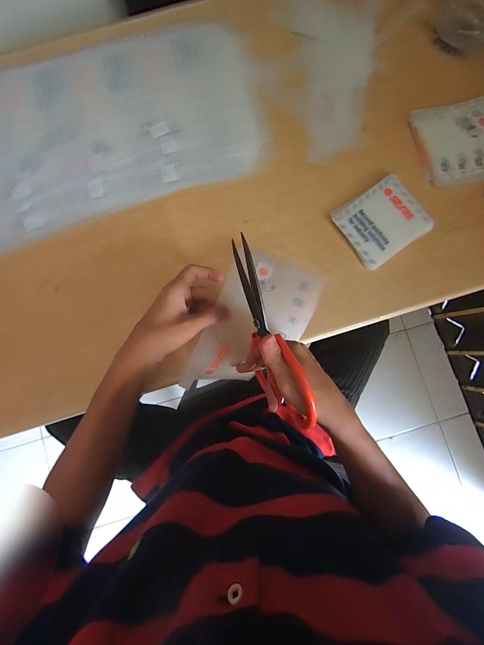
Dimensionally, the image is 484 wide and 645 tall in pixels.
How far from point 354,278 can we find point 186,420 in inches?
19.85

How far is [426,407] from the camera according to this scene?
42.88 inches

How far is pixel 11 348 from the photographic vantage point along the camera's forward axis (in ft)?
1.19

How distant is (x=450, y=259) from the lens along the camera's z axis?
369 mm

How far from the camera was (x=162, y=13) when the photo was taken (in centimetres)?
41.3

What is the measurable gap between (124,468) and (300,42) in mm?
838

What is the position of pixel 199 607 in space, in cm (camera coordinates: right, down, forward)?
(-2.8, 18.6, 16.7)

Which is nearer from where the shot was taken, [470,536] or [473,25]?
[470,536]

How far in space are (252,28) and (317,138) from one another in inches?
8.35

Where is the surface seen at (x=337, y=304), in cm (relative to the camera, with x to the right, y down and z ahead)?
(13.7, -2.6, 36.6)

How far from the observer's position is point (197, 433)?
45.4 cm

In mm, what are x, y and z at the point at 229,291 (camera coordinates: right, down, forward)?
(-16, -40, 325)

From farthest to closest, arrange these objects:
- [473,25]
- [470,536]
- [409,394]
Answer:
[409,394] → [473,25] → [470,536]

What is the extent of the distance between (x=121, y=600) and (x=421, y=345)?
124.2 centimetres

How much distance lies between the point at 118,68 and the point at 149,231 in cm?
26.7

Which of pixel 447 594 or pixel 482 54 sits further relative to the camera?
pixel 482 54

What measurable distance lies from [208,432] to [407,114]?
0.59 m

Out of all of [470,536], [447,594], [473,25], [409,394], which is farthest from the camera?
[409,394]

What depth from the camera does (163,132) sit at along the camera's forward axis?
0.38 meters

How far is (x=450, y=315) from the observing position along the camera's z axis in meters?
1.03

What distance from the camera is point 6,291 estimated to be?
1.215 ft

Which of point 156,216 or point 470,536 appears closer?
point 470,536

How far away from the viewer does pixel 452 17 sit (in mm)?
386
